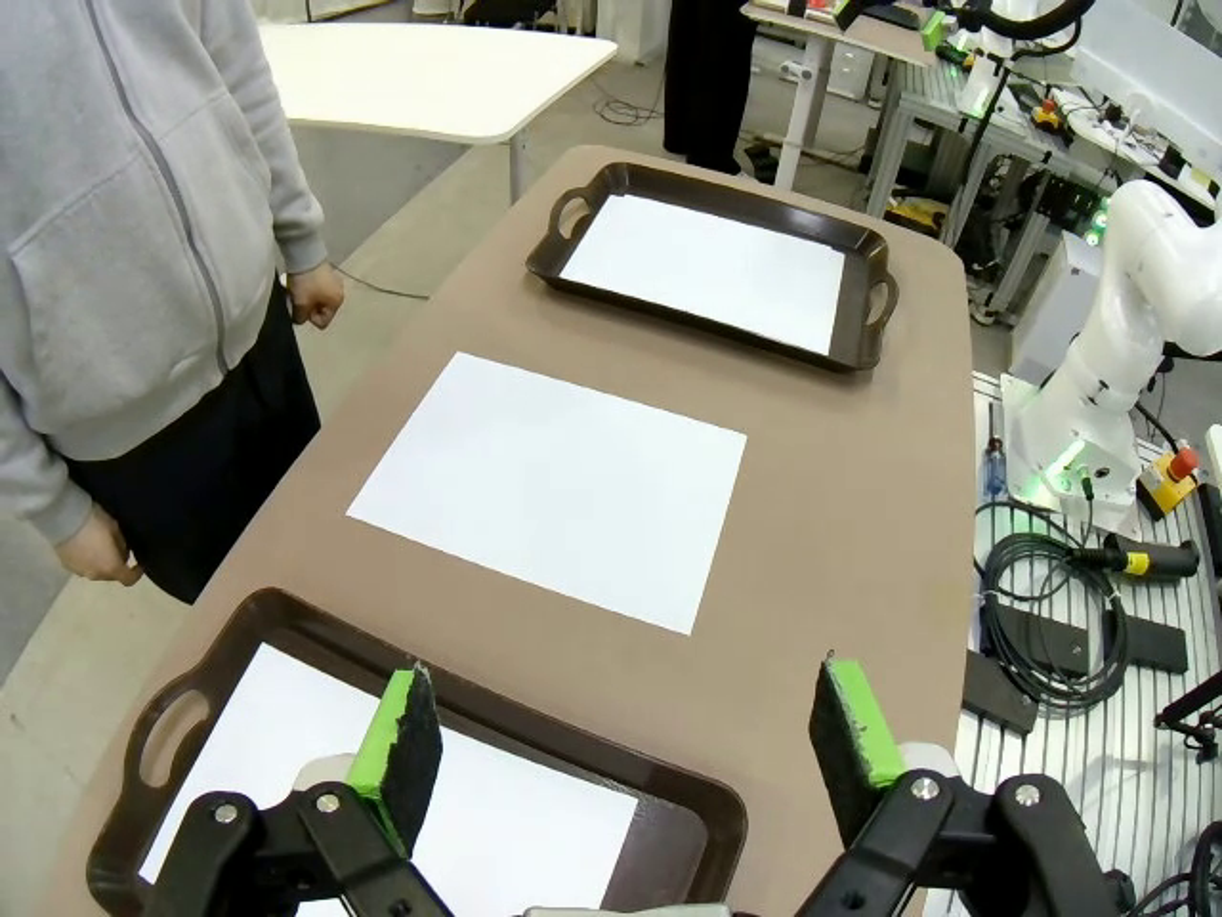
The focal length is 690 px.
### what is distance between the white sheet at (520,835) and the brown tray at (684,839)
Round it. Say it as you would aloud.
eleven centimetres

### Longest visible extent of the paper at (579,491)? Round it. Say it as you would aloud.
twenty-nine centimetres

